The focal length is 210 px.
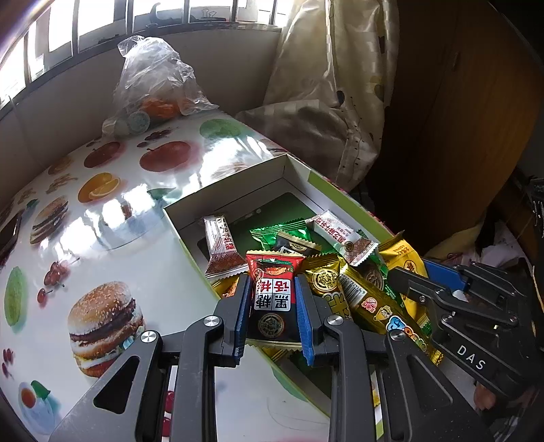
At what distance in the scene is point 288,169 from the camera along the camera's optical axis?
0.771 feet

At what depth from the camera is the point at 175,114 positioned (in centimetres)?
34.5

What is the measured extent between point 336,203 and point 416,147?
2.368 ft

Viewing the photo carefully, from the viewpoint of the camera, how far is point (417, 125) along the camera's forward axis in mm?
572

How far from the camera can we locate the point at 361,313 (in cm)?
13.0

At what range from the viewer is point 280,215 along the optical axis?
0.213 meters

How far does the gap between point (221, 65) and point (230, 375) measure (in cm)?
63.4

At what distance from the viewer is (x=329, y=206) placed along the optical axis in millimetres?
215

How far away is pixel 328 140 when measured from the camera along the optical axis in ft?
1.685

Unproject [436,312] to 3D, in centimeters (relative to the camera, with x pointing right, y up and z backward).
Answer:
(9.5, -4.8, -8.5)

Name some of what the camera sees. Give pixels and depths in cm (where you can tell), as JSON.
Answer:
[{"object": "table", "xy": [102, 238], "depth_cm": 17.4}, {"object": "open cardboard box", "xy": [190, 207], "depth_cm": 18.0}, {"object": "cream curtain", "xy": [333, 85], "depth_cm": 43.8}, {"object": "clear plastic bag", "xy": [153, 82]}, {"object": "gold packet", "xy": [406, 258], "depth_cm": 13.9}, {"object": "red-and-black snack packet", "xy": [273, 299], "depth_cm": 11.0}]

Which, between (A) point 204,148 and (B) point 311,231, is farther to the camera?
(A) point 204,148

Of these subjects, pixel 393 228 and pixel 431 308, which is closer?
pixel 431 308

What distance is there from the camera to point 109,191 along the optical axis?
0.216m

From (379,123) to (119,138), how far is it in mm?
635

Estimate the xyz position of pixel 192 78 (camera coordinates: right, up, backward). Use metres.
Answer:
(-0.137, 0.262, -0.278)

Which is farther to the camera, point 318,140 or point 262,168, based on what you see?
point 318,140

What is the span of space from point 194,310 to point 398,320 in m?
0.153
